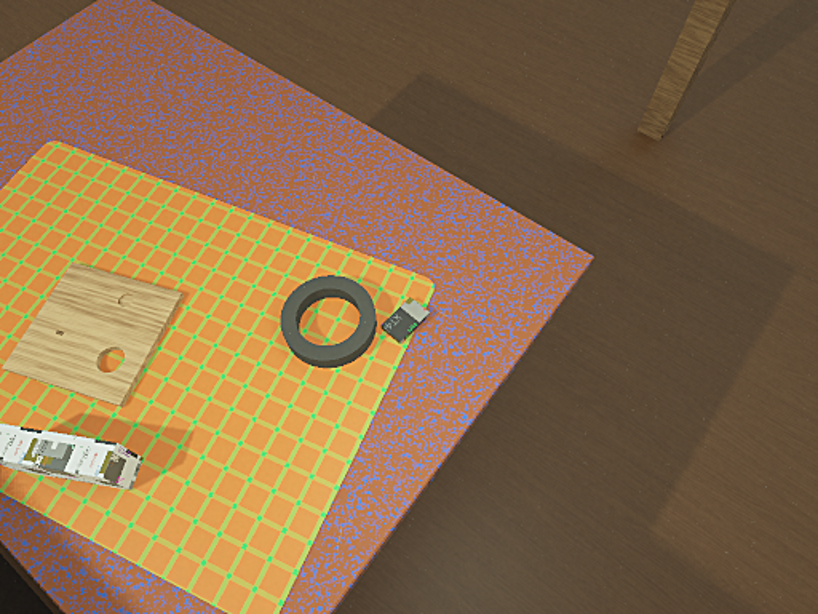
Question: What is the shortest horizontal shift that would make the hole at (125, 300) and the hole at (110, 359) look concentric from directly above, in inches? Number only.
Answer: 3

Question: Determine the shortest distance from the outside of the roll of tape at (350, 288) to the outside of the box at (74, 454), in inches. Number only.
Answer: 8

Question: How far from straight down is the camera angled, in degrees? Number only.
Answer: 28

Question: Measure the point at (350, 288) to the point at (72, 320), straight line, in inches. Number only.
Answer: 13

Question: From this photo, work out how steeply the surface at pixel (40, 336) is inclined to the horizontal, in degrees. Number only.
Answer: 0

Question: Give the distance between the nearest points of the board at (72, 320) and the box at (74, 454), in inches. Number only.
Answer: 2

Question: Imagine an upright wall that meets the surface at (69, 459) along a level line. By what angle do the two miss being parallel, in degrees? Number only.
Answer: 90

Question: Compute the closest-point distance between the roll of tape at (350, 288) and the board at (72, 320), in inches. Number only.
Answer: 5

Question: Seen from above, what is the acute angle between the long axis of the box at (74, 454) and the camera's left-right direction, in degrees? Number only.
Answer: 9

